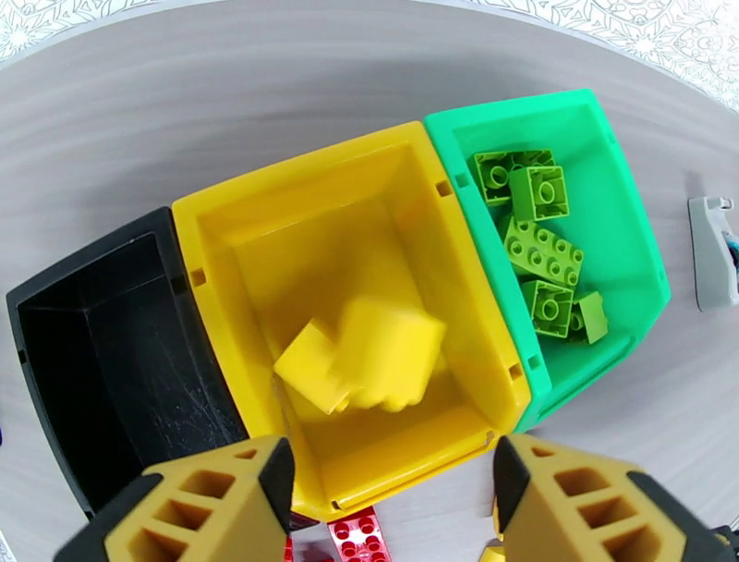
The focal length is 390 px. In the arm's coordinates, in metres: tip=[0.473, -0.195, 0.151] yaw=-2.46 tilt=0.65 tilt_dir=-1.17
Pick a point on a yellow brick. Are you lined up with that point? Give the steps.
Yellow brick: at (379, 356)
Spot straight below the gripper: (342, 396)
Gap right in the image: about 0.017 m
Gap up in the image: about 0.021 m
Image right, in the arm's axes = (cos(yaw), sin(yaw)) = (cos(-2.46), sin(-2.46)) = (-0.777, -0.630)
Image up, in the arm's axes = (-sin(yaw), cos(yaw)) = (0.630, -0.777)
Move = gap right * image right + gap up * image up = 0.017 * (-0.777, -0.630) + 0.021 * (0.630, -0.777) = (0.000, -0.027) m
New position = tip + move = (0.473, -0.195) + (0.000, -0.027) = (0.473, -0.222) m
Distance to move = sqrt(0.000^2 + (-0.027)^2) = 0.027 m
Lined up (within 0.02 m)? 0.027 >= 0.02, so no
